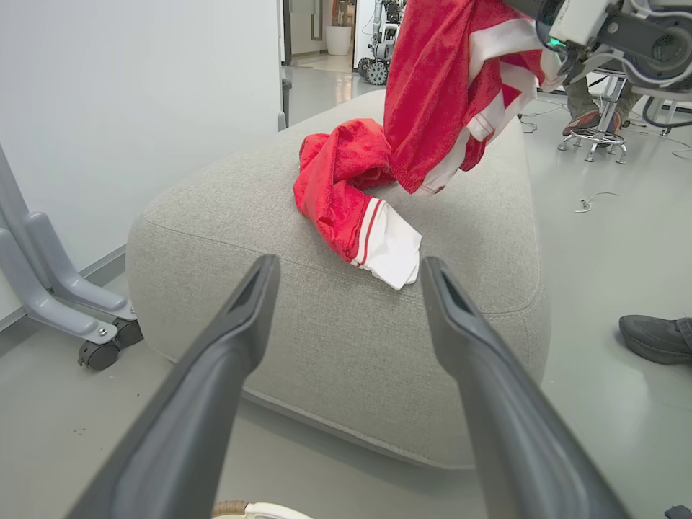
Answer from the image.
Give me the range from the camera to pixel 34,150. ~23.3 inches
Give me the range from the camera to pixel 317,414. ~18.0 inches
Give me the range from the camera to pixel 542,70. ~9.9 inches
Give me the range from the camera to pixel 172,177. ~35.9 inches
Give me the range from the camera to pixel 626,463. ~21.7 inches
